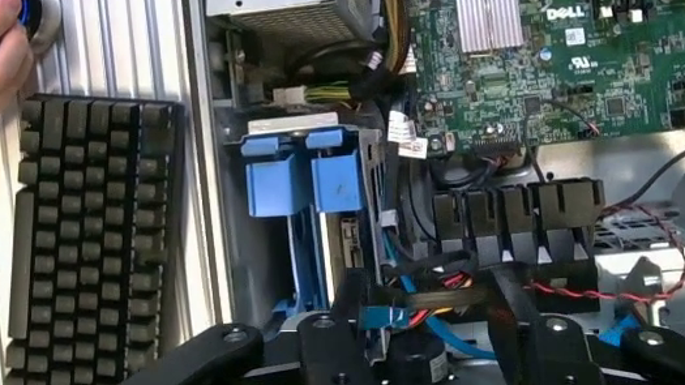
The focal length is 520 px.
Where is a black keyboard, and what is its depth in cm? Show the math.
Position in the image: (101, 166)
Opposite edges: (13, 262), (163, 272)
Span in pixels = sqrt((163 - 13)^2 + (272 - 262)^2) = 150 px
Actual span ≈ 12.1 cm
Depth = focal length * actual span / span in pixels = 520 * 12.1 / 150 = 41.9 cm
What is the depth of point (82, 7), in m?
0.431
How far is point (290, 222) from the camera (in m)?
0.275
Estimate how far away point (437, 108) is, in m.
0.381
